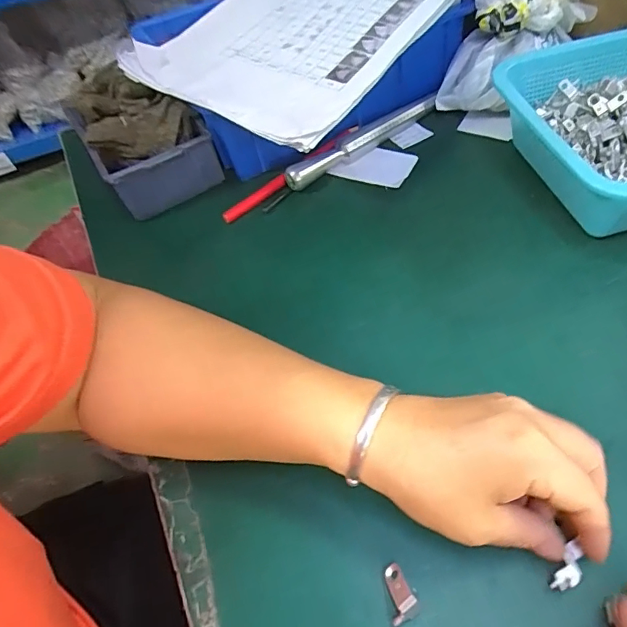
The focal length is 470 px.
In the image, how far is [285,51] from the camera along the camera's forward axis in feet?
1.34

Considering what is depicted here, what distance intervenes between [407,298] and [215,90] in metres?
0.23

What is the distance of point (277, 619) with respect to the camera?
9.62 inches

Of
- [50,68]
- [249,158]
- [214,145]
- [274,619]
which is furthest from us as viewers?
[50,68]

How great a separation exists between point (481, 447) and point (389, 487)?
0.156 feet

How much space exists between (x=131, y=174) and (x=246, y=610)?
0.33 metres

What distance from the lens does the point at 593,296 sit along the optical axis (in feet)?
1.04

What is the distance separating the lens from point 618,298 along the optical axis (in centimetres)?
31.1

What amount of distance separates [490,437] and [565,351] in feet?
0.45

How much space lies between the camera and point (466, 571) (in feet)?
0.77

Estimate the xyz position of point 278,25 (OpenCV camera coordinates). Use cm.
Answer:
(-3.1, -26.7, 43.4)

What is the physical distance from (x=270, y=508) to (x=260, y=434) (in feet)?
0.17

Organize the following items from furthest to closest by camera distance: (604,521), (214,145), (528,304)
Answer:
1. (214,145)
2. (528,304)
3. (604,521)

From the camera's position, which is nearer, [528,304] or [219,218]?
[528,304]

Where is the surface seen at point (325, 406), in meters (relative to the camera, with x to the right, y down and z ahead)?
(0.007, 0.046, 0.236)

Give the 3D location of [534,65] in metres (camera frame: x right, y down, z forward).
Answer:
(0.191, -0.215, 0.378)

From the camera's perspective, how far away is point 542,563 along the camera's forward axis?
8.99 inches

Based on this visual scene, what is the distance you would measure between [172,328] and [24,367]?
71mm

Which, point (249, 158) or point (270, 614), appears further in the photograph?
point (249, 158)

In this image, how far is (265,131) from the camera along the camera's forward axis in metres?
0.34

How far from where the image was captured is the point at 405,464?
21.2cm

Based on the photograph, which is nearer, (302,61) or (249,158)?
(302,61)

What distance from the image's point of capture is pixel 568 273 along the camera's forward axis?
1.091 feet
